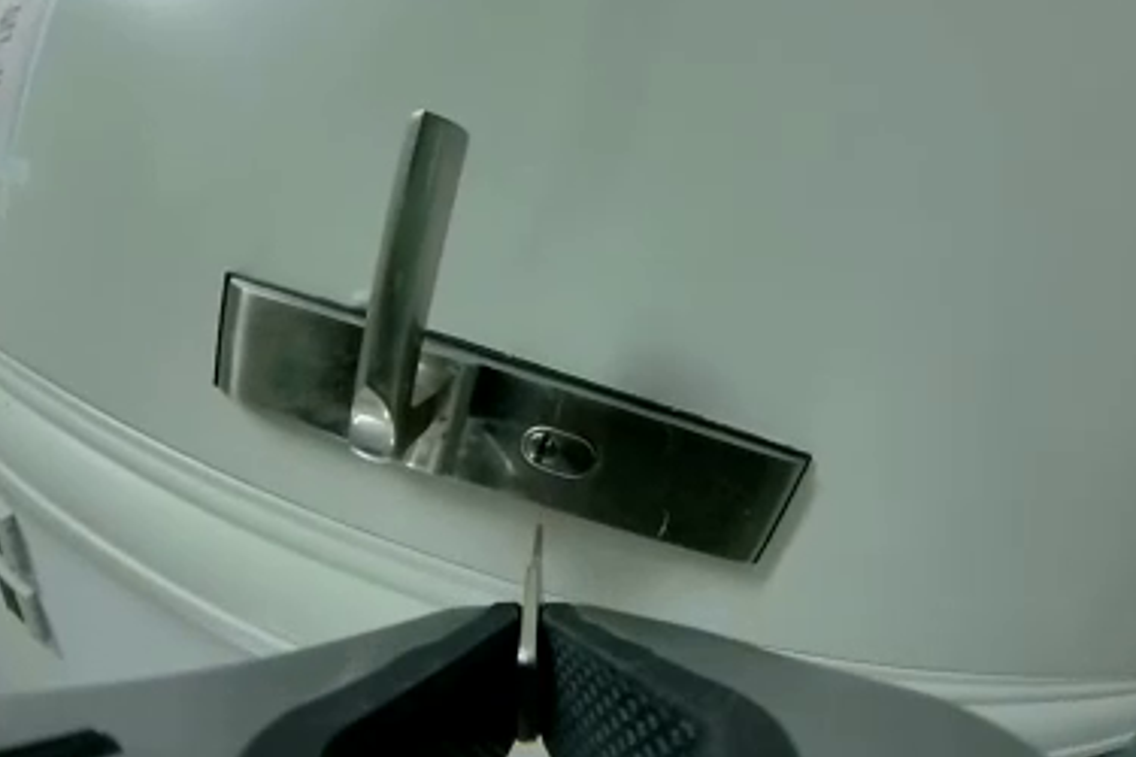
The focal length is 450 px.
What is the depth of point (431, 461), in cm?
22.4
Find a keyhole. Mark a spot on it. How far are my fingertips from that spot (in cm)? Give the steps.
Where the fingertips would meet: at (514, 608), depth ~ 10.7 cm
Keyhole: at (558, 443), depth ~ 21.6 cm
Forward = object depth - fingertip depth = 21.6 - 10.7 = 10.9 cm
Right of the fingertips ~ 1.5 cm
Down from the fingertips ~ -3.0 cm
Total distance = sqrt(forward**2 + right**2 + down**2) = sqrt(10.9**2 + 1.5**2 + (-3.0)**2) = 11.4 cm
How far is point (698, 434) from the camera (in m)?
0.208
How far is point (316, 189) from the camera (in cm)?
20.5
